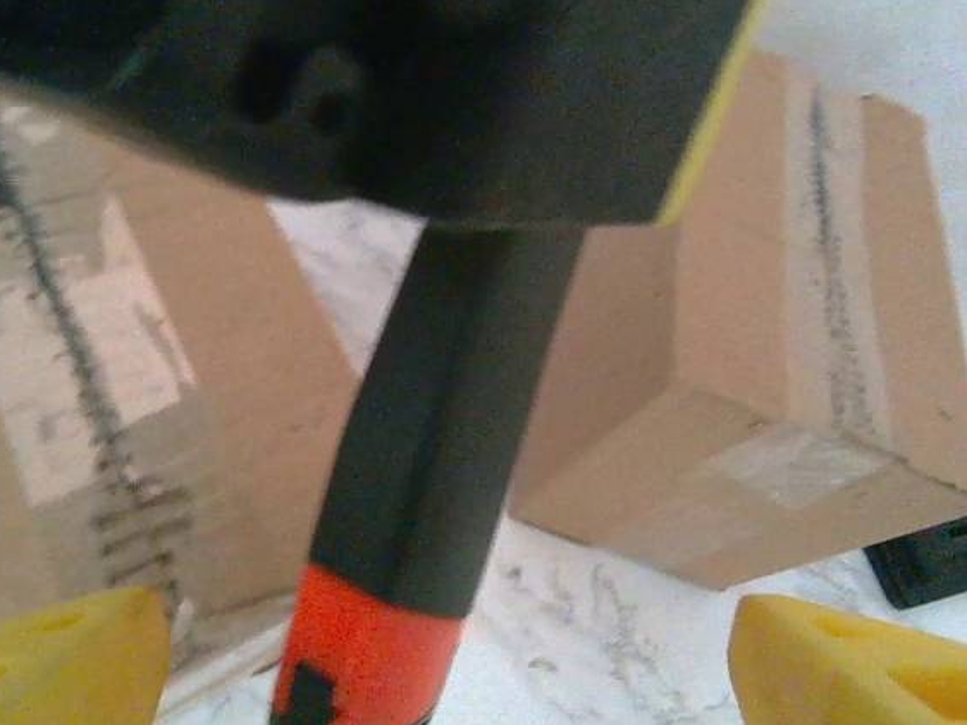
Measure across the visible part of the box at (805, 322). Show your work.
True span ≈ 27.5 cm
Opposite edges: (718, 585), (879, 100)
Span in pixels = √((879 - 718)² + (585 - 100)²) = 511 px
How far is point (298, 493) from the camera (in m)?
0.17
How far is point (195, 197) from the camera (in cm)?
20.9
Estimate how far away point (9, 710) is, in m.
0.06
